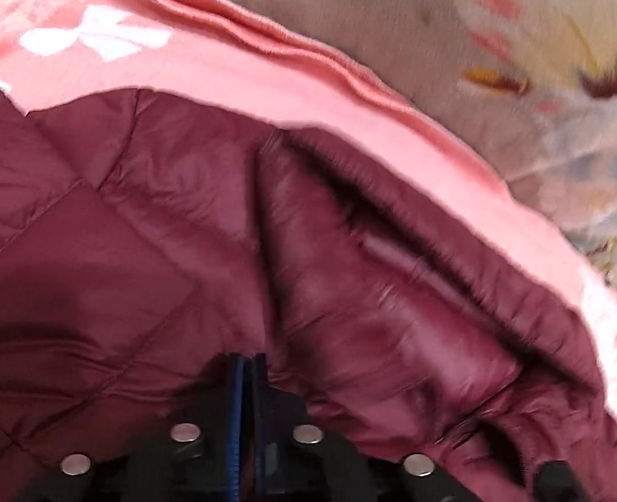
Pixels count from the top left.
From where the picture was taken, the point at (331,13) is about 8.9 inches away.
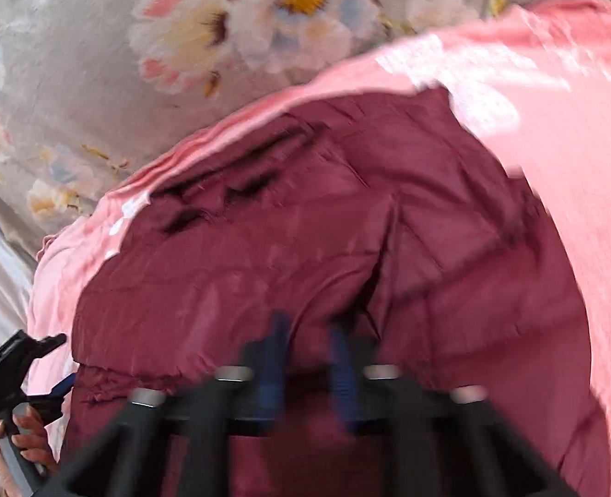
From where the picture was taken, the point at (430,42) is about 11.8 inches away.
